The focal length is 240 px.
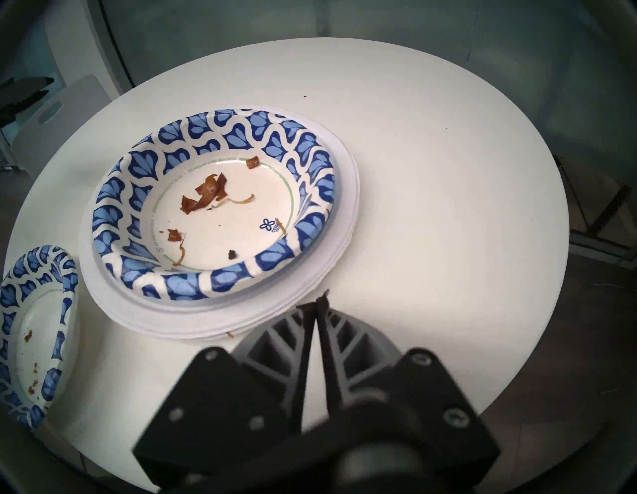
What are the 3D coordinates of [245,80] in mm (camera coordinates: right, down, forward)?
(-136, -311, 439)

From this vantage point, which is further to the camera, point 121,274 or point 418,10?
point 418,10

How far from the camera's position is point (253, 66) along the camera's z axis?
0.486 meters

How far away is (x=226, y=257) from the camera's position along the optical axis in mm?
186

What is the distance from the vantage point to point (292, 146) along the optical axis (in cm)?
21.8

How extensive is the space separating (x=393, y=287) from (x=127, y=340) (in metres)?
0.211

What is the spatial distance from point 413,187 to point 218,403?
23.8 centimetres

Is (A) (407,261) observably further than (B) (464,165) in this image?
No

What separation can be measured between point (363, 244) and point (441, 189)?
105 millimetres

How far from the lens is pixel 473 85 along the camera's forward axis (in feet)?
1.226

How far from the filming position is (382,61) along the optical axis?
453mm

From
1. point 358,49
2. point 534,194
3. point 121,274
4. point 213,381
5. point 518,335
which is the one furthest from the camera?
point 358,49

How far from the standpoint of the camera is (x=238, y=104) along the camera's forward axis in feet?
1.241

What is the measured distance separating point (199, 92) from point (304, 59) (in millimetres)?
232

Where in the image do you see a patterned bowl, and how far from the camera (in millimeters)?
[214,203], 214 millimeters

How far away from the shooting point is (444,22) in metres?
0.532

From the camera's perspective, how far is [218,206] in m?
0.213

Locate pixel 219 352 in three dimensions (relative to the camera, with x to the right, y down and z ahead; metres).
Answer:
(-0.031, 0.036, 0.074)
